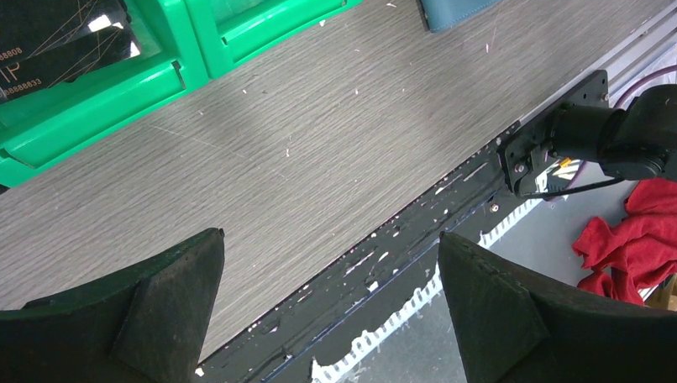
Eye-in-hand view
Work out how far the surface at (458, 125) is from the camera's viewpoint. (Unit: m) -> Roughly 0.373 m from the viewpoint.
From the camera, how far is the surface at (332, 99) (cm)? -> It's 29.7 cm away.
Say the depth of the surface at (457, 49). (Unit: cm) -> 34.6 cm or so.
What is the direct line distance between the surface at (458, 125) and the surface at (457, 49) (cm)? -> The distance is about 7.4 cm.
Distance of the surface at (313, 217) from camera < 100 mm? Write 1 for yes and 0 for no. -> 0
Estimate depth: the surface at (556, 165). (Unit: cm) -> Roughly 47.4 cm from the viewpoint.
